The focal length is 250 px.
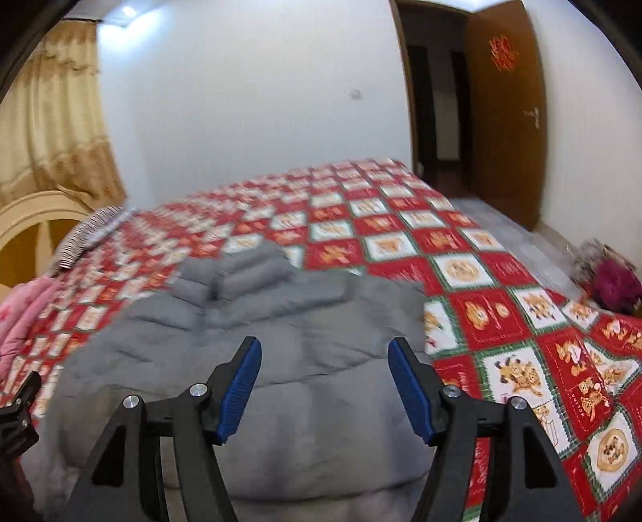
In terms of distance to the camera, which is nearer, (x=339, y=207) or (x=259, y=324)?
(x=259, y=324)

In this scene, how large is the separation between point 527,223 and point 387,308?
7.210 ft

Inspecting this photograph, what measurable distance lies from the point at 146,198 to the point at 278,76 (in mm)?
1598

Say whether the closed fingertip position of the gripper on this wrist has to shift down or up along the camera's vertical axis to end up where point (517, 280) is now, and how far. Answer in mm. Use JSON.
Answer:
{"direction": "up", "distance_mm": 31}

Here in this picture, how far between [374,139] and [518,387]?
208.9 centimetres

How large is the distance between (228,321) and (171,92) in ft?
7.669

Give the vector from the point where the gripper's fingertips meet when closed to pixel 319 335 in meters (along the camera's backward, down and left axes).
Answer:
(-0.095, 0.018, 0.005)

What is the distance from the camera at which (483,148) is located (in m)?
1.849

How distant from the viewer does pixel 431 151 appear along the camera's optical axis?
3206 millimetres

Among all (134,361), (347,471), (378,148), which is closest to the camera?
(347,471)

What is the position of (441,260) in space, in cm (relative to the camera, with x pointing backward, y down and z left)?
(-36.1, -2.5, -18.6)

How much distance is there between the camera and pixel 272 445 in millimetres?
152

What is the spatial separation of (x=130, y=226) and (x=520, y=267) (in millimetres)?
1533

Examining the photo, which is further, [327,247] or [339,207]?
[339,207]

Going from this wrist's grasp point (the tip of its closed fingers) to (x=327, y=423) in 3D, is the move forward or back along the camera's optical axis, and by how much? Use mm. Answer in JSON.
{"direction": "forward", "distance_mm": 28}

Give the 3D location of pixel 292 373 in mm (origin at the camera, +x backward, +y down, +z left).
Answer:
(-210, 87, 28)

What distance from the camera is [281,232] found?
53.4 cm

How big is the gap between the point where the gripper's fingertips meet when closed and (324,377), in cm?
8.3

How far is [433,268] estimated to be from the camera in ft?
1.143

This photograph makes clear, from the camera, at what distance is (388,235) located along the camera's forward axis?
45.1cm

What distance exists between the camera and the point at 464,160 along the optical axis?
3.193 meters

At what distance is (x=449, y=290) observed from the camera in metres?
0.304

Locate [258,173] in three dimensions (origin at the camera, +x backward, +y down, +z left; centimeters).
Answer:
(-193.0, -87.9, 56.0)

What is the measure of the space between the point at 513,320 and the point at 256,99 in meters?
2.135

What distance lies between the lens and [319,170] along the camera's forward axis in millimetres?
1057

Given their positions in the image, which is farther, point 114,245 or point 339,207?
point 114,245

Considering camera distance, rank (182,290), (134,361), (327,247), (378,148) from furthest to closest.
(378,148)
(327,247)
(182,290)
(134,361)
